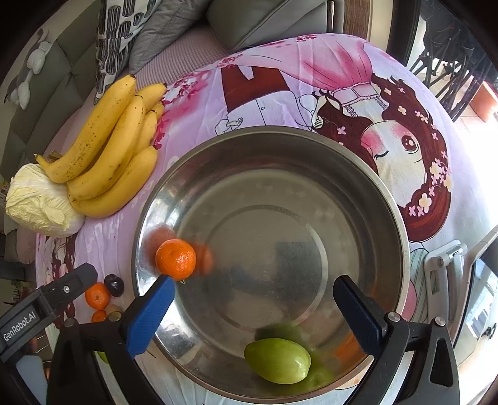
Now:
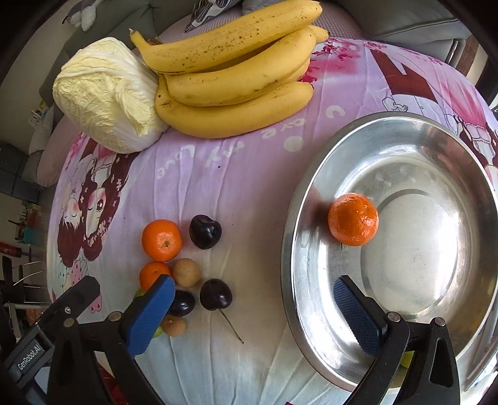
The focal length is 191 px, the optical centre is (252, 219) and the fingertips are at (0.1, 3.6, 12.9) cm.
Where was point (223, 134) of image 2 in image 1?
[112, 211]
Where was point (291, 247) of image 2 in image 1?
[138, 289]
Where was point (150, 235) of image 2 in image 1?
[88, 293]
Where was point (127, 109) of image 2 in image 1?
[50, 218]
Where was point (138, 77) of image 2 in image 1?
[51, 189]
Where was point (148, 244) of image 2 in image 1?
[89, 300]
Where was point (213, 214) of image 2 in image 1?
[117, 271]
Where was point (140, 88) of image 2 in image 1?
[55, 196]
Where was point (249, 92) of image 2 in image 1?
[107, 182]
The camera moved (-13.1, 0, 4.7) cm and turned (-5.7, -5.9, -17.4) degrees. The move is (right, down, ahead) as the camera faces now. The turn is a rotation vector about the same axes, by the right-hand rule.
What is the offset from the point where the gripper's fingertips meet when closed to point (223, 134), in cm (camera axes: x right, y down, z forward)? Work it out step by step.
Same point in image 1: (112, 211)
Lens distortion: too large to triangulate
Depth by eye ≈ 18.2 cm
Right of the camera ≈ -3.0 cm
Down from the camera ≈ -8.8 cm
From the fingertips = (right, down, depth) - fingertips = (-3.0, -8.8, 18.2) - (0.1, 3.6, 12.9) = (-3.1, -12.4, 5.3) cm
Would the fingertips close on that exact spot? no
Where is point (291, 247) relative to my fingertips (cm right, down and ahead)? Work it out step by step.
Same point in image 1: (138, 289)
Lens distortion: too large to triangulate
Depth by eye ≈ 12.1 cm
Right of the camera = (x - centre x) × depth / focal length = (291 - 252) × 12.1 / 191 = 2.5 cm
Down from the camera = (y - centre y) × depth / focal length = (247 - 219) × 12.1 / 191 = 1.8 cm
From the fingertips = (right, down, depth) - fingertips = (2.5, 1.8, 12.1) - (0.1, 3.6, 12.9) = (2.4, -1.8, -0.8) cm
Would the fingertips close on that exact spot? no
